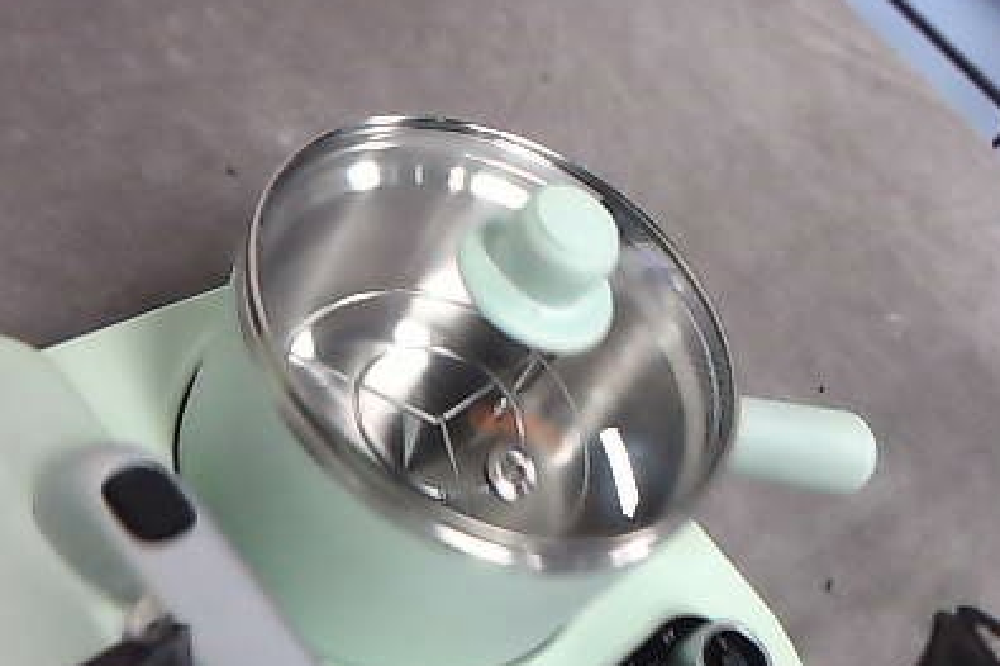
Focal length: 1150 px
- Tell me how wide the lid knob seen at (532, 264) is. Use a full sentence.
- The real width of the lid knob seen at (532, 264) is roughly 4.3 centimetres.
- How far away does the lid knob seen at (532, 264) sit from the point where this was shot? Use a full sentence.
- From the viewpoint of this photo, the lid knob seen at (532, 264) is 31.4 centimetres away.
